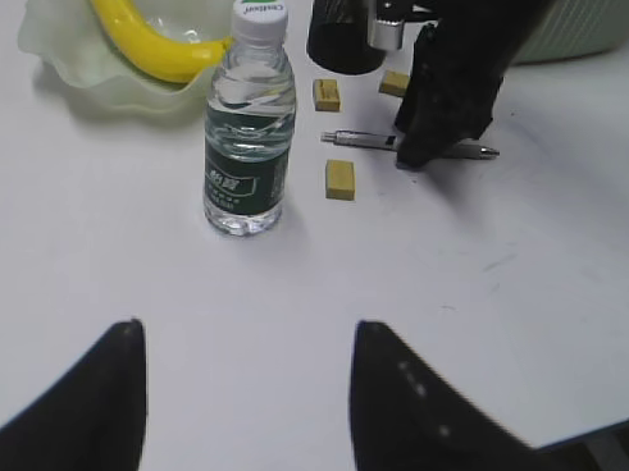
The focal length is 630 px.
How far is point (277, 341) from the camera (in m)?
0.398
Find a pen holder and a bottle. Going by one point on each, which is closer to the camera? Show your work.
Pen holder: at (337, 37), depth ≈ 58.0 cm
Bottle: at (251, 99), depth ≈ 37.0 cm
Comparison: 37.0 < 58.0
Answer: bottle
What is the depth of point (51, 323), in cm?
39.7
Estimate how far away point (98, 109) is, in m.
0.542
